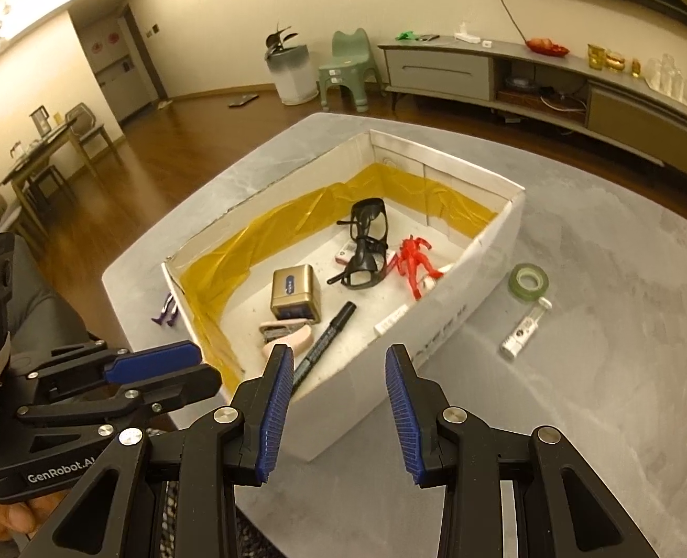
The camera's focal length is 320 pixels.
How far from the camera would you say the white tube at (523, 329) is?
Around 0.29 m
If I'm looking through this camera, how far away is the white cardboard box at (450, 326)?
Around 0.29 m
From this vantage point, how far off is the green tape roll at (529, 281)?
Around 0.34 m
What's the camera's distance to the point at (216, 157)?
Around 1.91 m
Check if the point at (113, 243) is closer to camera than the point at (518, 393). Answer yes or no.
No
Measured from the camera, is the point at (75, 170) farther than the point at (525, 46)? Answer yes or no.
Yes
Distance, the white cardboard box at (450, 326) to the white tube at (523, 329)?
Around 0.08 m
